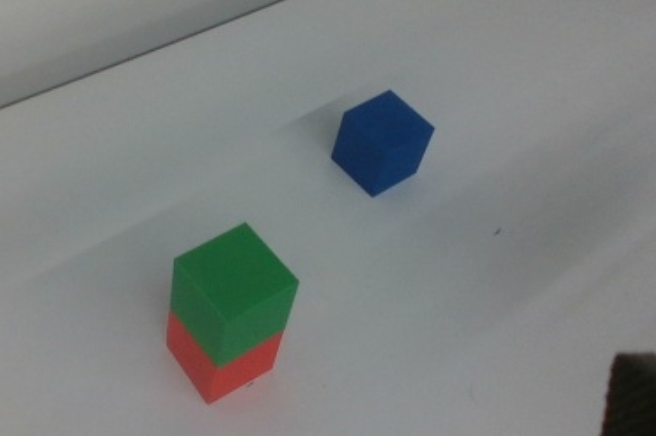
The camera sees the green cube at column 234, row 284 at a depth of 43 cm.
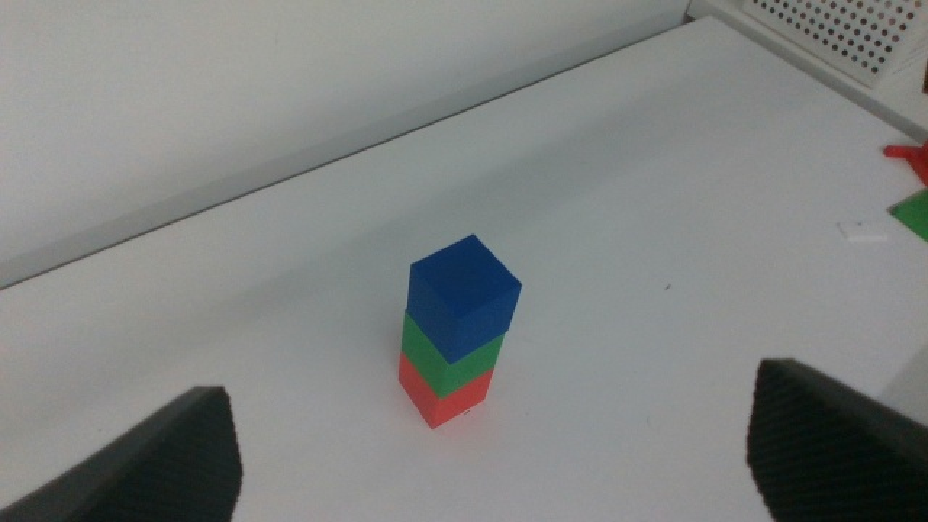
The camera sees the blue cube at column 466, row 289 at a depth of 39 cm.
